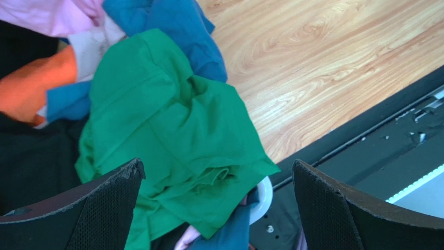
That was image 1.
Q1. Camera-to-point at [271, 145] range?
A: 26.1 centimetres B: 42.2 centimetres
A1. B

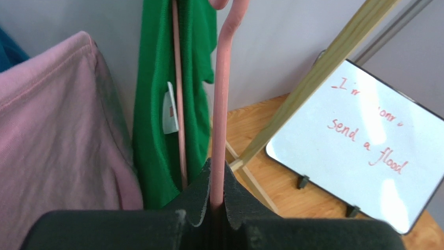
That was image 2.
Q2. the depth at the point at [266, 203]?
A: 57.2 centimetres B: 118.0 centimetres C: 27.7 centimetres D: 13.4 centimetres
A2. A

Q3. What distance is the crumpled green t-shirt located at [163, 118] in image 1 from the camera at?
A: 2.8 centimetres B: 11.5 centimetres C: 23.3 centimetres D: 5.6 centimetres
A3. C

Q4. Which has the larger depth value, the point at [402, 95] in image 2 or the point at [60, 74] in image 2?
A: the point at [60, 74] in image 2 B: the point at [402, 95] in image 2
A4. B

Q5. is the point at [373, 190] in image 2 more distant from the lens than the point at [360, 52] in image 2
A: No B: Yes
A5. A

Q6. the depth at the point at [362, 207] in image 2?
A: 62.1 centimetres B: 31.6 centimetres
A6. A

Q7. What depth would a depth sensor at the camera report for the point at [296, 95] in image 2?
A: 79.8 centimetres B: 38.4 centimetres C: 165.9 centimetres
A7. B

